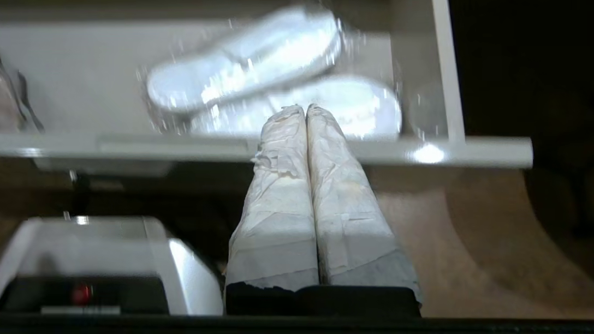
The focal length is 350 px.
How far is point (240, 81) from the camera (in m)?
0.466
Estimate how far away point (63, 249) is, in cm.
59.6
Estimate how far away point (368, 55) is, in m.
0.514
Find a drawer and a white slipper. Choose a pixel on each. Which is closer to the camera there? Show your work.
Drawer: at (82, 7), depth ~ 55.5 cm
White slipper: at (285, 49), depth ~ 47.1 cm
Comparison: 47.1 < 55.5
Closer: white slipper
